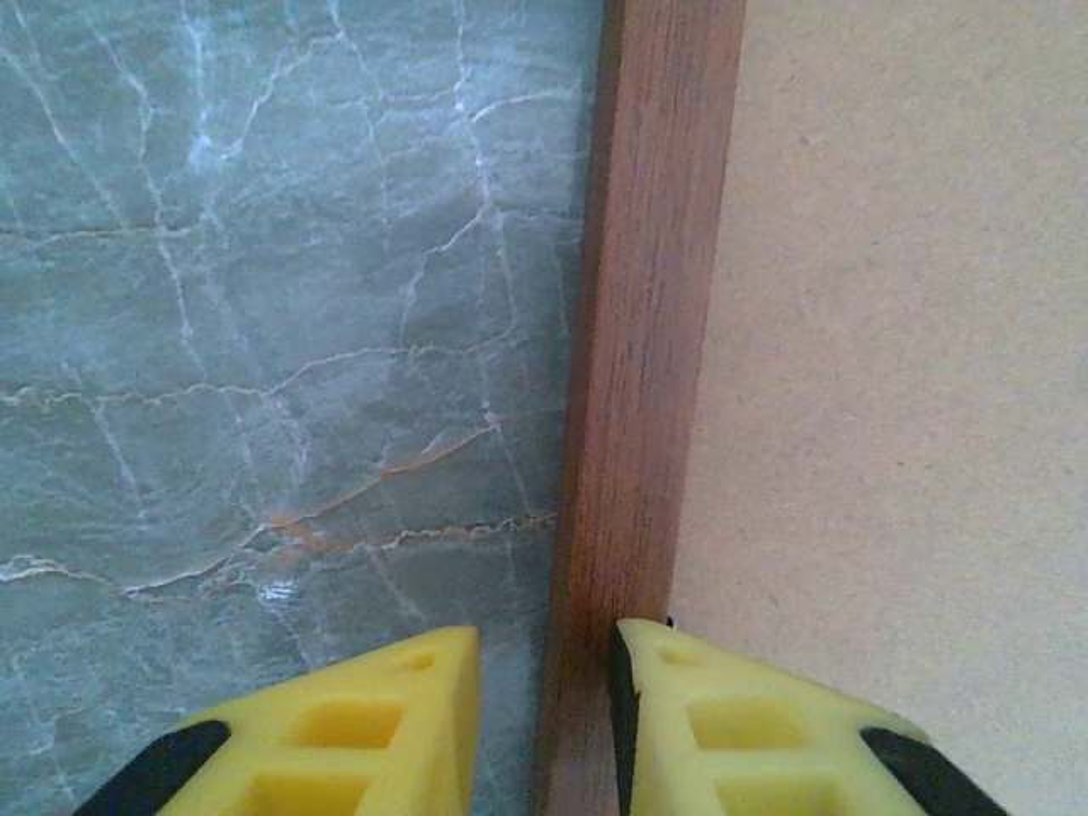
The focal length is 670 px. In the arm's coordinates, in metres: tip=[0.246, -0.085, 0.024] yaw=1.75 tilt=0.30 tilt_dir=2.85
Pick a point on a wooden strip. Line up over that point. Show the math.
Wooden strip: pixel (670, 51)
Spot straight below the gripper: (537, 628)
Offset right in the image ≈ 0.017 m
Offset up in the image ≈ 0.079 m
Image right, in the arm's axes = (cos(yaw), sin(yaw)) = (cos(1.75), sin(1.75)) = (-0.178, 0.984)
Image up, in the arm's axes = (-sin(yaw), cos(yaw)) = (-0.984, -0.178)
Move = offset right × image right + offset up × image up = 0.017 × (-0.178, 0.984) + 0.079 × (-0.984, -0.178) = (-0.081, 0.003) m
Target = tip + move = (0.246, -0.085) + (-0.081, 0.003) = (0.165, -0.082) m
Length of the move = √((-0.081)² + 0.003²) = 0.081 m
Already lined up (within 0.02 m)? 0.081 ≥ 0.02, so no
